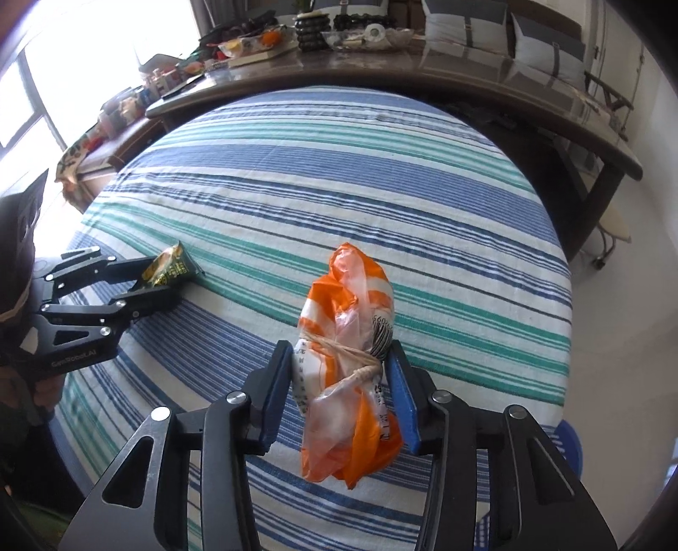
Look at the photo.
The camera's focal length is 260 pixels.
Is a rightward sweep from the image centre the one that risks meeting the green snack bag located at (173, 266)?
no
To set a sponge in the same half of the image as the part of the green snack bag located at (173, 266), should the robot put it in the left or right half?
left
